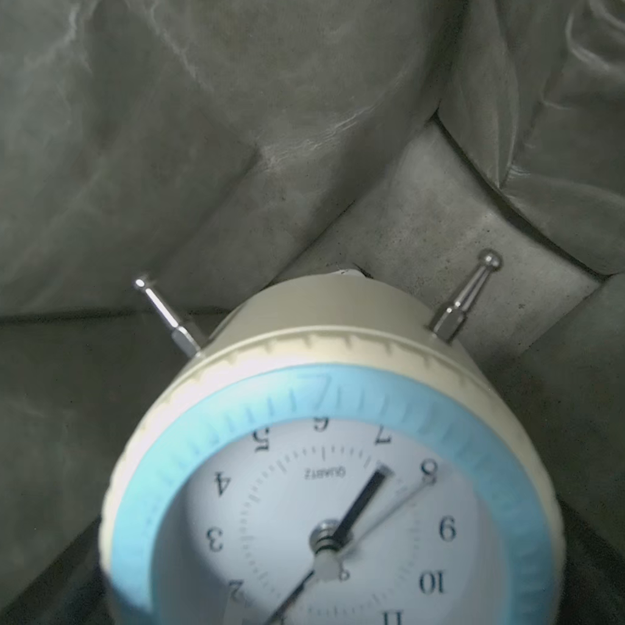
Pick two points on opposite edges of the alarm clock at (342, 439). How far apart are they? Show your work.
Physical span ≈ 6.8 cm
Endpoints: (130, 439), (530, 439)
Span in the image = 530 - 130 = 400 px
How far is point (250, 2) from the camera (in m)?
0.131
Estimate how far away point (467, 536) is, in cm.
7.7
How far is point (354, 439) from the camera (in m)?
0.076
